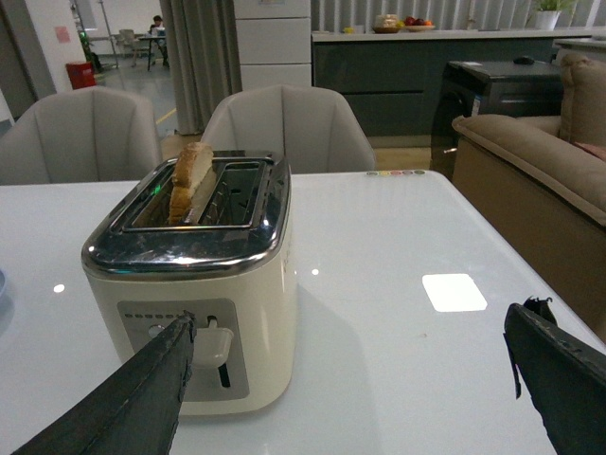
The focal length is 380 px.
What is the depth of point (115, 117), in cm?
102.5
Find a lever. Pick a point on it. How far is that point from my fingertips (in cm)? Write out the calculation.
Where the fingertips would meet: at (334, 316), depth ≈ 10.0 cm
Lever: at (214, 342), depth ≈ 25.7 cm
Ahead = object depth - fingertip depth = 25.7 - 10.0 = 15.7 cm
Right of the fingertips ≈ -7.0 cm
Down from the fingertips ≈ 5.3 cm
Total distance = √(ahead² + right² + down²) = √(15.7² + (-7.0)² + 5.3²) = 18.0 cm
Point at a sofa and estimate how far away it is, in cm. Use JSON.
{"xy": [530, 170], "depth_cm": 126.4}
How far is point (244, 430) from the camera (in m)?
0.350
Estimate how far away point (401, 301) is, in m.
0.502
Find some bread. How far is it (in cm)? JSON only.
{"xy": [189, 177], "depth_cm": 33.4}
